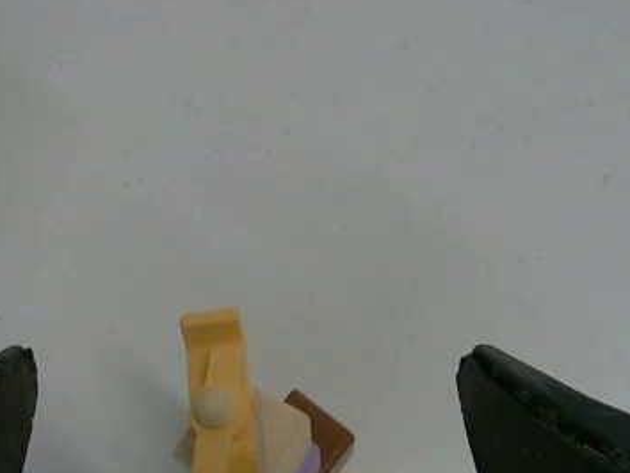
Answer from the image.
Of the two, the wood block tower near (257, 463) and the table near (390, 36), which one is farther back? -> table
Which one is farther, camera-wise: pixel (374, 249) or pixel (515, 441)? -> pixel (374, 249)
Camera distance of pixel (538, 182) in centimetres? -> 35.5
Using depth, how far is the wood block tower near (257, 463) from the table near (390, 36) in centimetres? -> 29.5
So how far away from us is pixel (598, 104) in this picture in centimetres? -> 37.8
